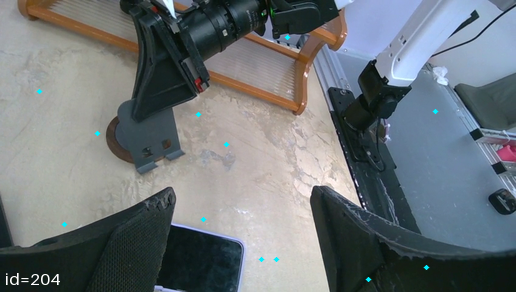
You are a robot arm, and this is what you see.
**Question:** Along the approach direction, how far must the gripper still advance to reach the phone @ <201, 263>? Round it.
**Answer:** 3 cm

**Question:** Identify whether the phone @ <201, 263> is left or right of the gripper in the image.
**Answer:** left

